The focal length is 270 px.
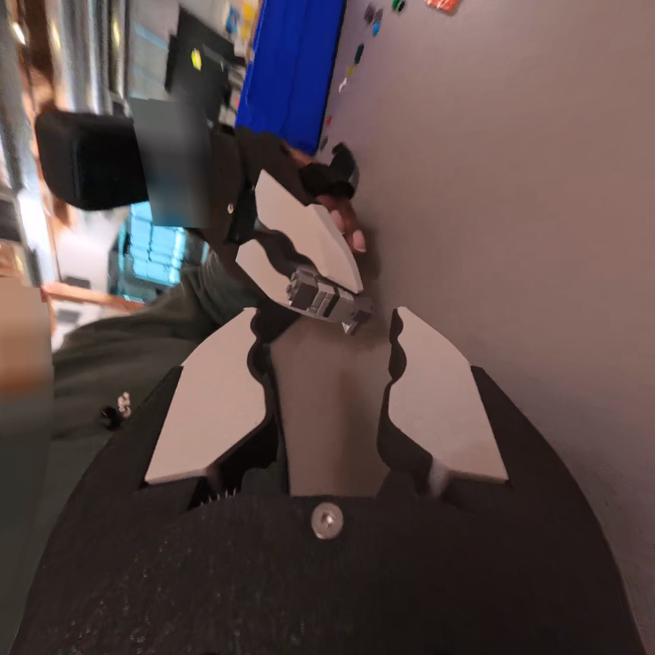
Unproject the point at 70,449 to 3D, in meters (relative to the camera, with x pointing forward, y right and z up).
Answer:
(0.261, -0.244, -0.116)

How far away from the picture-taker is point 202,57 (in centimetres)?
465.9

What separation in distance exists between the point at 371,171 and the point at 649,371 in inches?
9.16

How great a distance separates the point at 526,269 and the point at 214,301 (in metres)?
0.405

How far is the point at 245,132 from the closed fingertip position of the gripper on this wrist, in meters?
0.121

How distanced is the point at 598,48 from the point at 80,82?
660.1 centimetres

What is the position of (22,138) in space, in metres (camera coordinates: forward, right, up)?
(2.833, -3.146, 1.950)

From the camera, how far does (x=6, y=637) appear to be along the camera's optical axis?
18.1 centimetres

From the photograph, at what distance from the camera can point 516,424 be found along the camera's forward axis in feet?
0.234

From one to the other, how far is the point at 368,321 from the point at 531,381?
0.113 meters

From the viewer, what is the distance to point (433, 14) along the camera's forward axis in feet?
0.699

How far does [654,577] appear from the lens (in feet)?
0.243

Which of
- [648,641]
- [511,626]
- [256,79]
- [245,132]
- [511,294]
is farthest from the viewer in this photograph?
[256,79]

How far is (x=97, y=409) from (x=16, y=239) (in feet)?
14.998

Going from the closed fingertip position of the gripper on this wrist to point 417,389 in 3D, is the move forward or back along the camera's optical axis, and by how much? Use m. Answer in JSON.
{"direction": "back", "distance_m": 0.062}

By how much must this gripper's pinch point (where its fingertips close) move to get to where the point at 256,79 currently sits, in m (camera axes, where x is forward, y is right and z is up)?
(0.184, -0.085, 0.287)

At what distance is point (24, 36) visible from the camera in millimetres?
3582

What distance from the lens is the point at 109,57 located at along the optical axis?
4.790 metres

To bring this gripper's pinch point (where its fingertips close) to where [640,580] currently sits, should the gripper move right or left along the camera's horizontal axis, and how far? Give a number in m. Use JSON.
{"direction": "right", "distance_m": 0.086}

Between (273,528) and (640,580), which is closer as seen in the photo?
(273,528)

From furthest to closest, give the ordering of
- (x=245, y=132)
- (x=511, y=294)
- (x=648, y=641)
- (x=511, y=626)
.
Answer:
1. (x=245, y=132)
2. (x=511, y=294)
3. (x=648, y=641)
4. (x=511, y=626)

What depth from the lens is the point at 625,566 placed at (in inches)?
3.09

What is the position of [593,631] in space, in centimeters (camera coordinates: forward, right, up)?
(4.1, 4.0, -4.5)

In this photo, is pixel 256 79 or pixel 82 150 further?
pixel 256 79

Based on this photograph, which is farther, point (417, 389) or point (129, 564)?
point (417, 389)

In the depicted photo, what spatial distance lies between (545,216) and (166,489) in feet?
0.525

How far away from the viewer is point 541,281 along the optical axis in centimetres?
11.2
